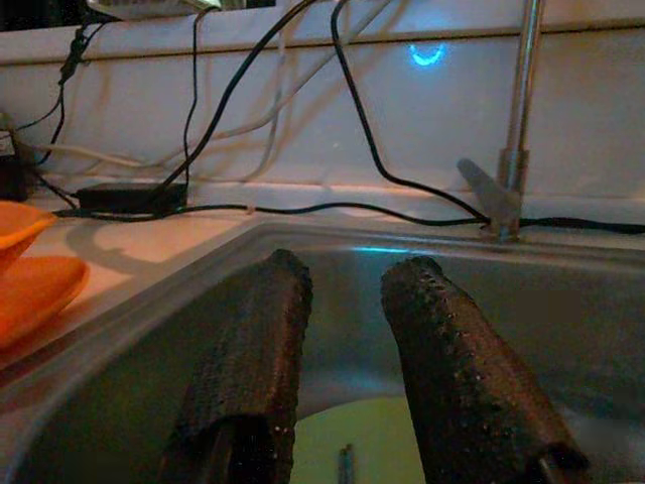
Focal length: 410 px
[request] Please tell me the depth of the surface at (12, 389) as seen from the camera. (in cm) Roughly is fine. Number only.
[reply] 20
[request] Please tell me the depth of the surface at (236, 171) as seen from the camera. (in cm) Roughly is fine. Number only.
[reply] 53
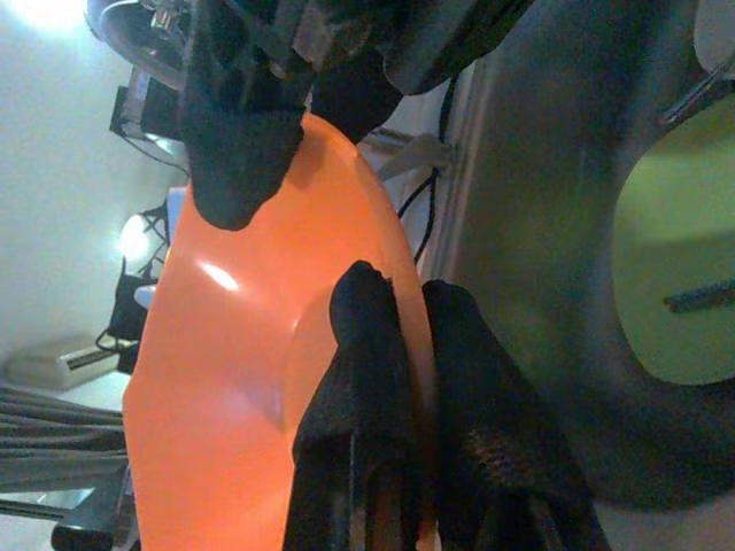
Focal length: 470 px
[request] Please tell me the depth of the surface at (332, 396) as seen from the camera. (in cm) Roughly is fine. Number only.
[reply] 6
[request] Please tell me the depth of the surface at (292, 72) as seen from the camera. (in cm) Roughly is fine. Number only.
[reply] 8
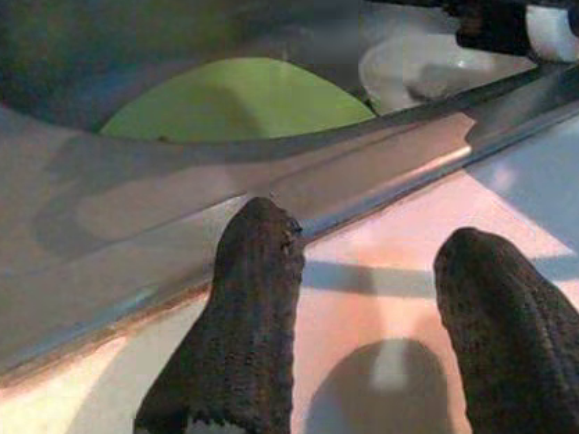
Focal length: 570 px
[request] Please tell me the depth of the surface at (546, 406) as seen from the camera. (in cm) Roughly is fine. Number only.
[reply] 6
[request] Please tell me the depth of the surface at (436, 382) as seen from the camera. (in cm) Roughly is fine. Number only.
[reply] 11
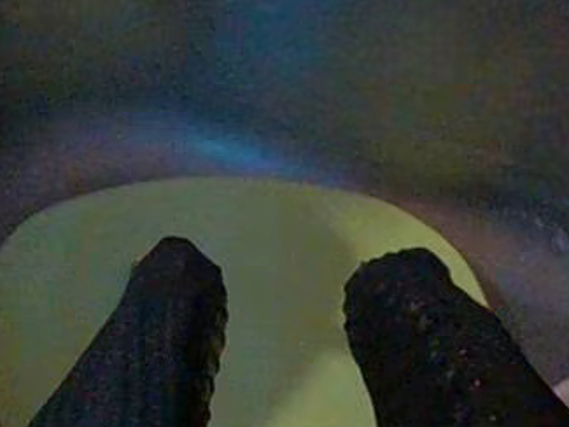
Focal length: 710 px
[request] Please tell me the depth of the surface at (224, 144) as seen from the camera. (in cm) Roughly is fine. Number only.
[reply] 36
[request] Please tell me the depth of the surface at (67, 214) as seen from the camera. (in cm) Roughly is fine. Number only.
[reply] 33
